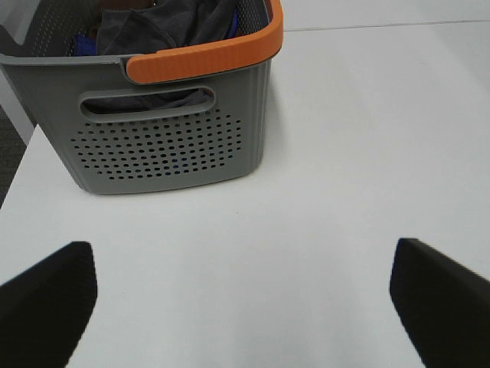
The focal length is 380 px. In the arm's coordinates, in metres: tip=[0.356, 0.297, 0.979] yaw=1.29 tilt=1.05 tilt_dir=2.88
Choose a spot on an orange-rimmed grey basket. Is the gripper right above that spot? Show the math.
Orange-rimmed grey basket: pixel (172, 149)
Where the gripper would land: below the picture
Error right in the picture ≈ -0.076 m
Error up in the picture ≈ 0.212 m
Picture right, in the arm's axes = (cos(yaw), sin(yaw)) = (cos(1.29), sin(1.29)) = (0.277, 0.961)
Picture up, in the arm's axes = (-sin(yaw), cos(yaw)) = (-0.961, 0.277)
Move = error right * picture right + error up * picture up = -0.076 * (0.277, 0.961) + 0.212 * (-0.961, 0.277) = (-0.225, -0.014) m
Target = tip + move = (0.356, 0.297) + (-0.225, -0.014) = (0.131, 0.283) m
Length of the move = sqrt((-0.225)^2 + (-0.014)^2) = 0.225 m
Lined up (within 0.02 m)? 0.225 >= 0.02, so no
